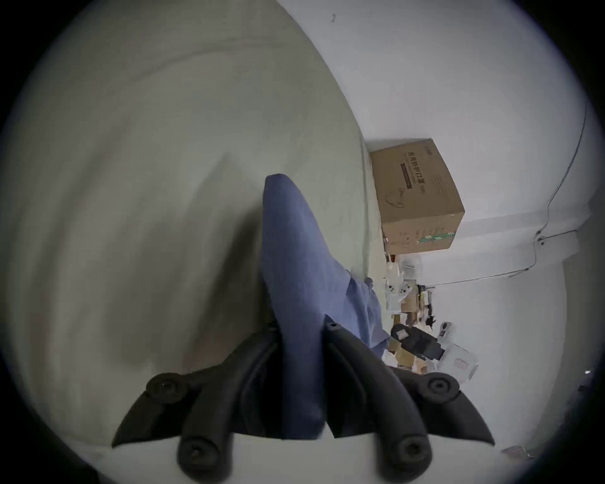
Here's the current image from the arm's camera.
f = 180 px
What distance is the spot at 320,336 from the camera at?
About 88 millimetres
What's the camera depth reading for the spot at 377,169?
About 1077 millimetres
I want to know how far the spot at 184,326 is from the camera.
About 78 millimetres
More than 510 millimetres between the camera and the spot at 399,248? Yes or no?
Yes
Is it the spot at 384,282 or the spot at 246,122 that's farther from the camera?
The spot at 384,282
